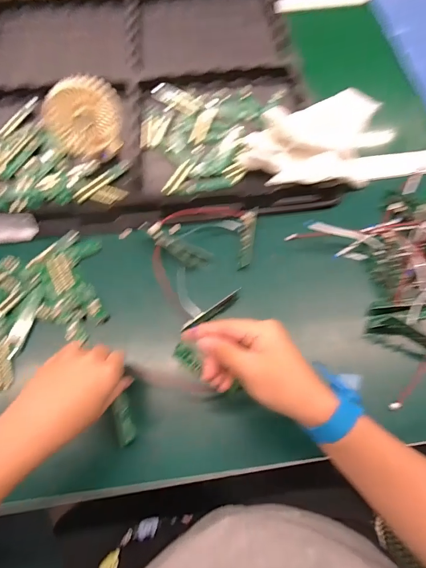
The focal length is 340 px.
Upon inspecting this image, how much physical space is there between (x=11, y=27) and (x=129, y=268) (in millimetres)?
566

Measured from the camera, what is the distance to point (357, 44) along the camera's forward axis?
69.5 centimetres

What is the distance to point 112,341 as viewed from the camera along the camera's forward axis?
421 mm

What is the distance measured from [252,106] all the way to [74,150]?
0.29 metres

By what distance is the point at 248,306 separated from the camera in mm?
432

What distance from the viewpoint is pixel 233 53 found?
64.2 cm

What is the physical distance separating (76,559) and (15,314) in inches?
12.82

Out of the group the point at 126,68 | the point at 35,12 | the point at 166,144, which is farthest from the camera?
the point at 35,12

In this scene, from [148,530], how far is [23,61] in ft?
2.57

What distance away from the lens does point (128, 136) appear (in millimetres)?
527

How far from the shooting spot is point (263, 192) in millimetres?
458

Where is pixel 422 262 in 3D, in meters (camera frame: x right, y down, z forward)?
(0.245, -0.025, 0.399)

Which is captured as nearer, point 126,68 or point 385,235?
point 385,235

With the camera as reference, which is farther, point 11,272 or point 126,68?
point 126,68

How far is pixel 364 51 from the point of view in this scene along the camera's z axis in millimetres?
693

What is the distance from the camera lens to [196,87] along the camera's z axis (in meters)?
0.57

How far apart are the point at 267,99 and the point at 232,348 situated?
0.45 meters

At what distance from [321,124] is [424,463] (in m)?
0.42

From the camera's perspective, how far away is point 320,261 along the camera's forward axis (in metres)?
0.46

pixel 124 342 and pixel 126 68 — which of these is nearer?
pixel 124 342

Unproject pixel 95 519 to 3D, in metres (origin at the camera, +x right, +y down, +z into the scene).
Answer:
(-0.156, 0.314, 0.465)

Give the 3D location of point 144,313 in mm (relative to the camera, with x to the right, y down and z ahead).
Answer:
(-85, 37, 428)

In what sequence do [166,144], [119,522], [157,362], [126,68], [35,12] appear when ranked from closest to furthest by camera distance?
[157,362] → [119,522] → [166,144] → [126,68] → [35,12]
